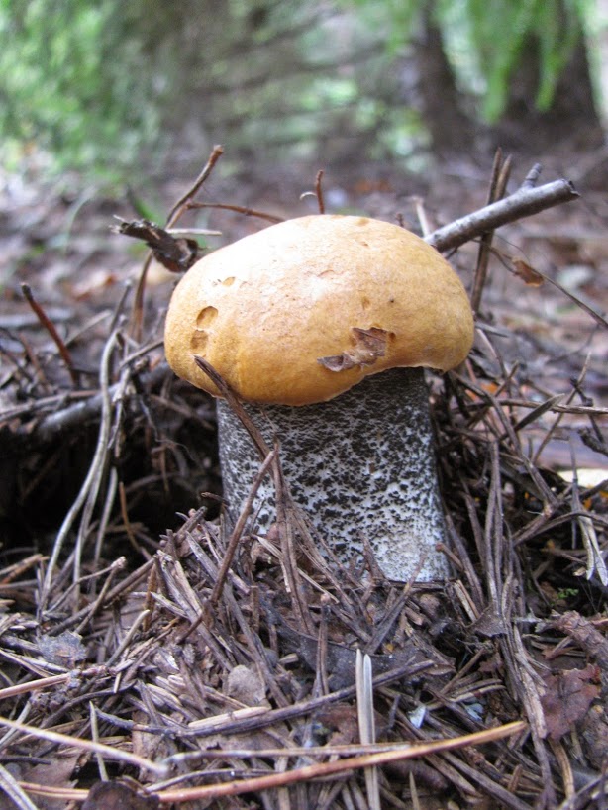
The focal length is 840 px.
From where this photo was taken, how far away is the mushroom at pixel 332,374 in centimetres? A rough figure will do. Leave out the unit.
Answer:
16
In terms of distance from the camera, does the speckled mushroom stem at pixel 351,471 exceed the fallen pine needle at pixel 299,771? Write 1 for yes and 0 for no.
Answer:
1
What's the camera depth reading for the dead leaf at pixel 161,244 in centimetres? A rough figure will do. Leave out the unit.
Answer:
21
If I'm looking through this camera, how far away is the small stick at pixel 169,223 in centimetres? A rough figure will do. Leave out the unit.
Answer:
22
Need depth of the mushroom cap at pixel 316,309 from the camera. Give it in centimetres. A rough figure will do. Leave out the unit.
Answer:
16
